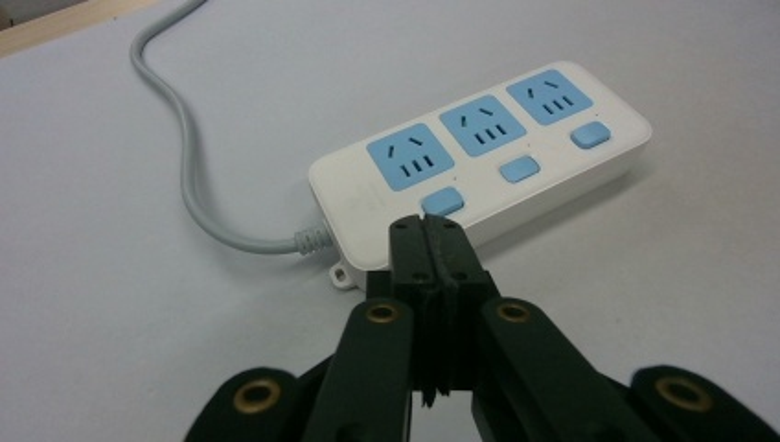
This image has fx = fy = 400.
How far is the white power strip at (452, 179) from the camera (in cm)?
20.6
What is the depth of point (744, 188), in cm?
21.3
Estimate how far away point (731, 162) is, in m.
0.222
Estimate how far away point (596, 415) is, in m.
0.050
